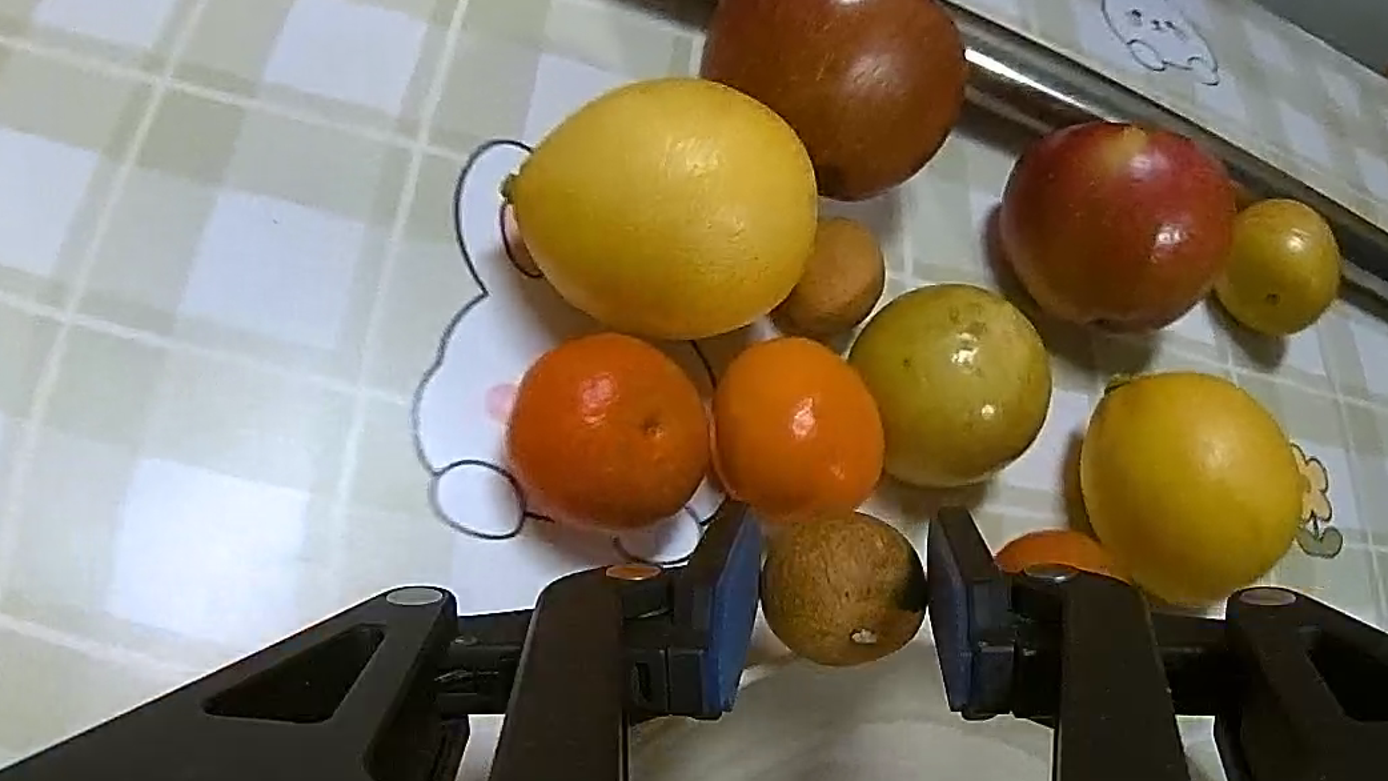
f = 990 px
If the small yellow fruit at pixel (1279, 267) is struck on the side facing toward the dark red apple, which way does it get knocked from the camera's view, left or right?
Right.
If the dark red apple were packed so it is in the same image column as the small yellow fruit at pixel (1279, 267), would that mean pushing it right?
Yes.
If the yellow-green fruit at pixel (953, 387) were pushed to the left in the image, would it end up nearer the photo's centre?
Yes.
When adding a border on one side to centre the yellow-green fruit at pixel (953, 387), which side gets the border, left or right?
Right.
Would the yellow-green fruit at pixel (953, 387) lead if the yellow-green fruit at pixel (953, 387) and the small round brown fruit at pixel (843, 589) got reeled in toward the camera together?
No.
